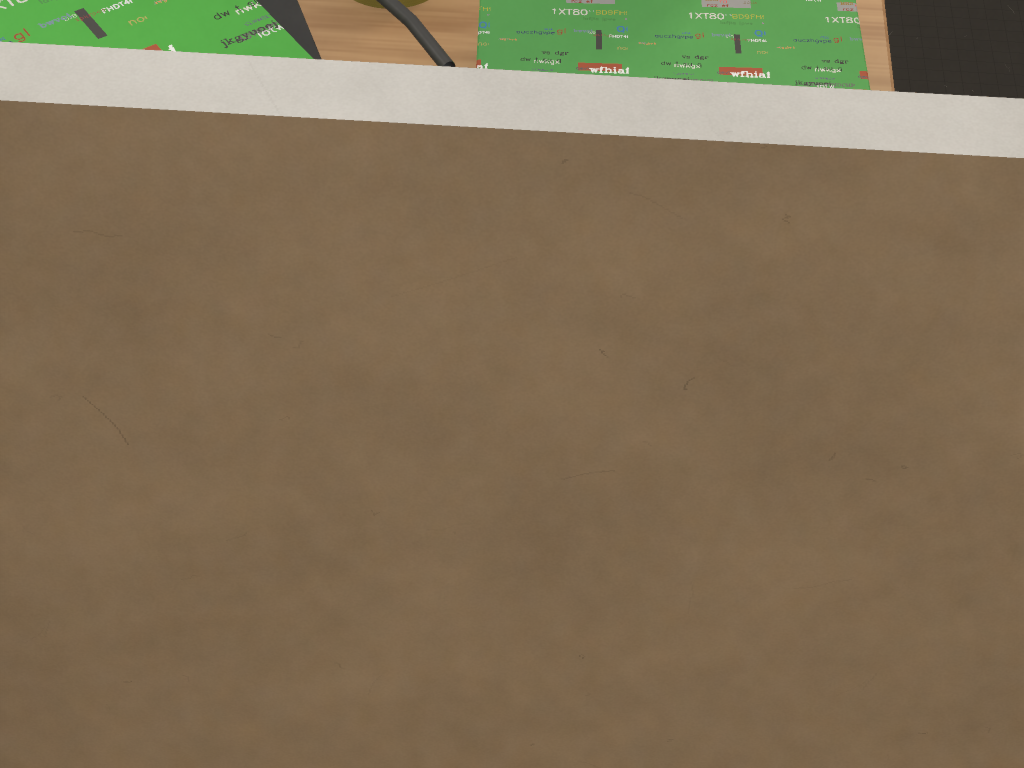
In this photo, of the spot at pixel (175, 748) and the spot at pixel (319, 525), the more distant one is the spot at pixel (175, 748).
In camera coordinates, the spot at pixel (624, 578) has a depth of 0.528 metres.
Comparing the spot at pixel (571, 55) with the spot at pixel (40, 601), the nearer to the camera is the spot at pixel (40, 601).
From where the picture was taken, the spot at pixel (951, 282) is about 0.434 metres away.
